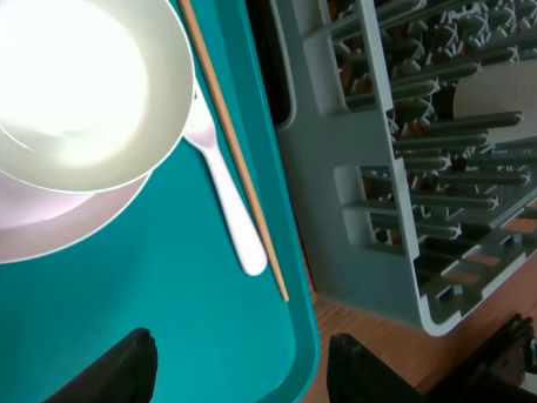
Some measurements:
the white bowl near (58, 76) offset from gripper (L/R): Left: 4 inches.
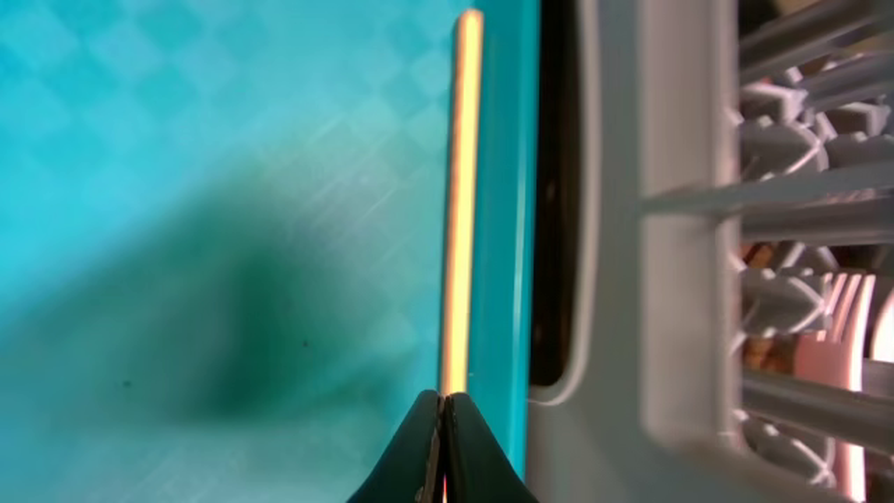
the teal tray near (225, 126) offset from gripper (L/R): Left: 2 inches.
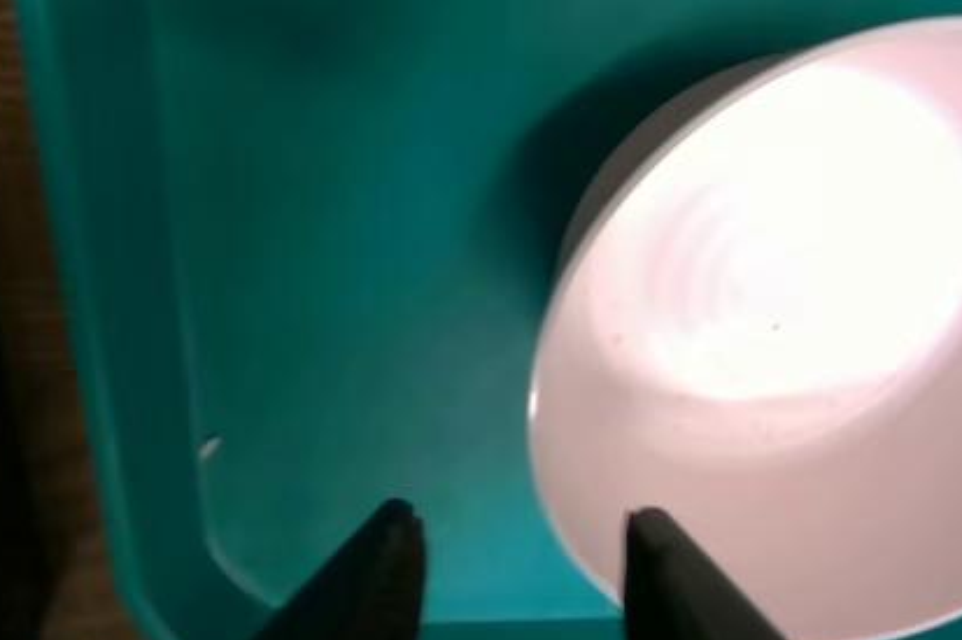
the white bowl near (900, 282) offset from gripper (L/R): Right: 3 inches.
